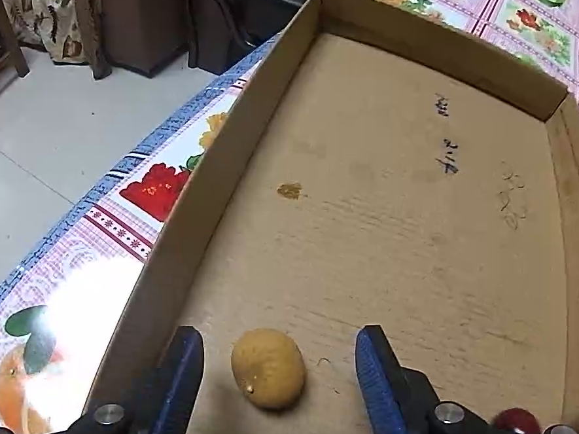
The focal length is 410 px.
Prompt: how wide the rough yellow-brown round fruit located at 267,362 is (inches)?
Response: roughly 1 in

